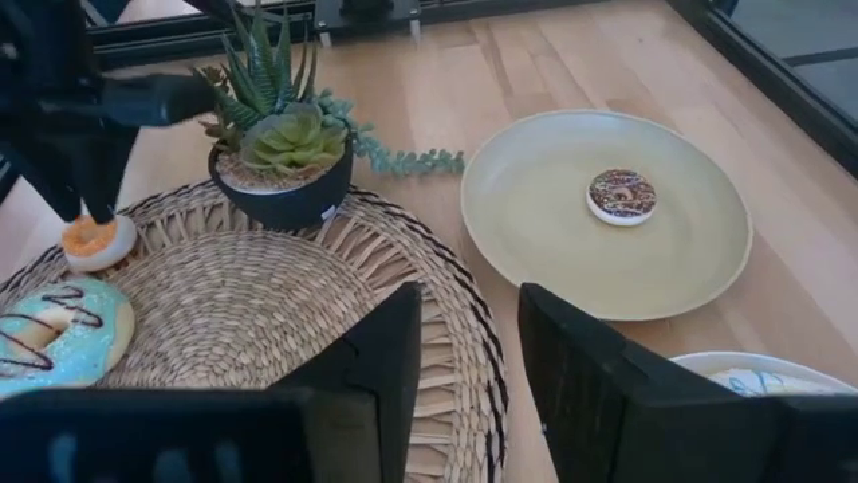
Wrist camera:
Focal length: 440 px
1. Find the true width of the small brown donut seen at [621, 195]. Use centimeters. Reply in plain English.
The width across the small brown donut seen at [621, 195] works out to 4.8 centimeters.
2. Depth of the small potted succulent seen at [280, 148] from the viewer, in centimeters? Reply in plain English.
In camera coordinates, the small potted succulent seen at [280, 148] has a depth of 28.2 centimeters.
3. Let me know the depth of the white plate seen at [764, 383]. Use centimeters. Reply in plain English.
The white plate seen at [764, 383] sits 21.7 centimeters from the camera.
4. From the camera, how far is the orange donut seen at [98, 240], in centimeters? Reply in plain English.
From where the picture was taken, the orange donut seen at [98, 240] is about 31.8 centimeters away.
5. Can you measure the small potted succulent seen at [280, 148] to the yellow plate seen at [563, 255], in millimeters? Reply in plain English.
The actual distance between the small potted succulent seen at [280, 148] and the yellow plate seen at [563, 255] is close to 205 millimeters.
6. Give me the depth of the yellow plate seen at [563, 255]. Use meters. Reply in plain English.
The z-distance from the camera to the yellow plate seen at [563, 255] is 0.306 meters.
